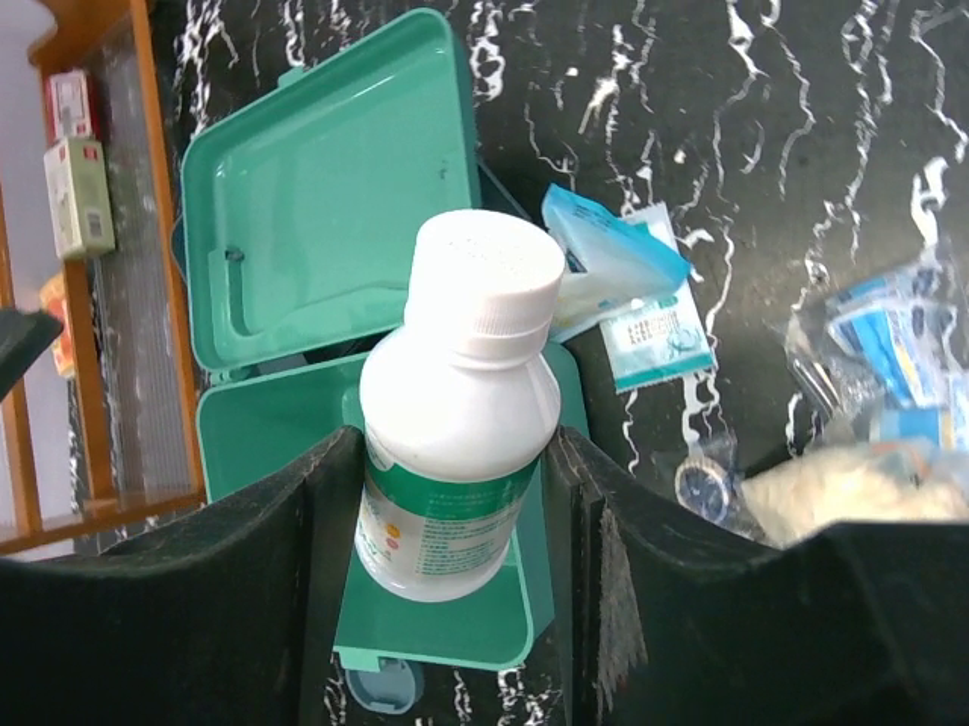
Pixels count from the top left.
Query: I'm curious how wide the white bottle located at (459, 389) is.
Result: 4 cm
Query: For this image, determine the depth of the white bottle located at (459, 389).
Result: 12 cm
